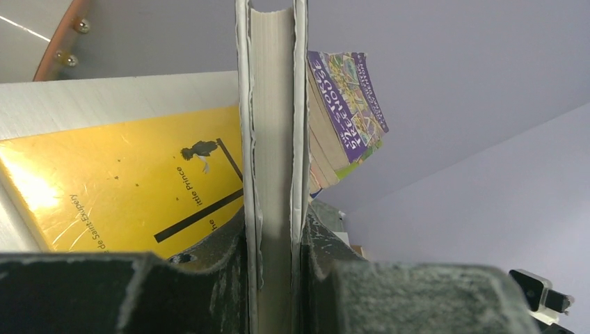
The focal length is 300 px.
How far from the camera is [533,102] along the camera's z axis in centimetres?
74.2

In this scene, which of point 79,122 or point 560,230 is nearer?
point 79,122

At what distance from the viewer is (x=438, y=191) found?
925mm

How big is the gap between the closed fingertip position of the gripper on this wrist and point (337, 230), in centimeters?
93.9

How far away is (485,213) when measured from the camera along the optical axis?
2.639ft

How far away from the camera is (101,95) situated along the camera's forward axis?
0.24 m

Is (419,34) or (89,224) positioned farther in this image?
(419,34)

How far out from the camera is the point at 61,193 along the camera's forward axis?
0.587 ft

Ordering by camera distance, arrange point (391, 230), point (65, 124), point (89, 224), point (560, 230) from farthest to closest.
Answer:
point (391, 230), point (560, 230), point (65, 124), point (89, 224)

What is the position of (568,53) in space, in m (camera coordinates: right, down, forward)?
(0.586, -0.247, 0.636)

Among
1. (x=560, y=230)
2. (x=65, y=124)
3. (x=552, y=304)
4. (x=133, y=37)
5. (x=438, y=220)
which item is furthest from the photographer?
(x=438, y=220)

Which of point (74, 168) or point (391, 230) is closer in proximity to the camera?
point (74, 168)

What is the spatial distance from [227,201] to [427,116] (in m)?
0.66

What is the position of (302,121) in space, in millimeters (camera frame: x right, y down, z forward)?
(2, -13, 81)

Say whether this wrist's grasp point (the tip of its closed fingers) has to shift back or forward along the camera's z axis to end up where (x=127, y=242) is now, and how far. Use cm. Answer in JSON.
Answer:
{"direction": "forward", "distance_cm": 4.1}

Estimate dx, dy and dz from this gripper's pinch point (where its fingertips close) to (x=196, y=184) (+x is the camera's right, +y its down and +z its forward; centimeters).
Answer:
(-7.5, -0.5, 10.0)

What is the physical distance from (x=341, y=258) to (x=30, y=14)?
460 mm

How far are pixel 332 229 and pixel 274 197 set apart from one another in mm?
975

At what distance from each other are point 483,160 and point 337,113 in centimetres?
73.3

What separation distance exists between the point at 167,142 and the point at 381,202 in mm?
928

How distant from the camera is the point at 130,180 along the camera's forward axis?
0.21 metres

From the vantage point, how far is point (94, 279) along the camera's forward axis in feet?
0.11

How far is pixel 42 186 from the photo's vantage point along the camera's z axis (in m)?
0.17

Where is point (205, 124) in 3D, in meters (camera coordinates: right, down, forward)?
(-0.085, -0.042, 0.288)

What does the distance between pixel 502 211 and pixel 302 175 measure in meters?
0.89

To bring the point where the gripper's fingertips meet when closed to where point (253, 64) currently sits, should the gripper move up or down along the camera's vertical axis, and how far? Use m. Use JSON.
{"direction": "up", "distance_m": 0.045}

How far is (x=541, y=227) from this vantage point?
707mm
